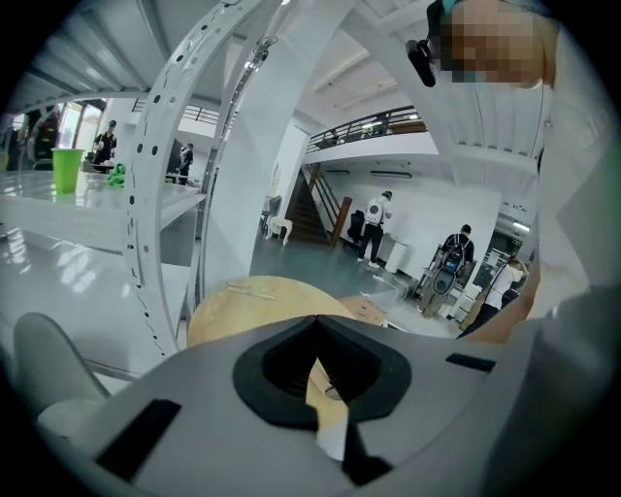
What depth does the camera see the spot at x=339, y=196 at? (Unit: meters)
4.99 m

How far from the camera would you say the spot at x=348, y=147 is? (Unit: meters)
3.38 m

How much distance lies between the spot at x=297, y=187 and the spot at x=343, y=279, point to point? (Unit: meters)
1.87 m

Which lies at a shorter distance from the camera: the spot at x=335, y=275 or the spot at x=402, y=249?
the spot at x=335, y=275

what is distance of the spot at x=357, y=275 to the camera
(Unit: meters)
2.36 m

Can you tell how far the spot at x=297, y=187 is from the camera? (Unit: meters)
2.68 m

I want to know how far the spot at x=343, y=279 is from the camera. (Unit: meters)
2.07 m

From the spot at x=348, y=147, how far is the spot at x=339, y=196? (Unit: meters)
1.83 m

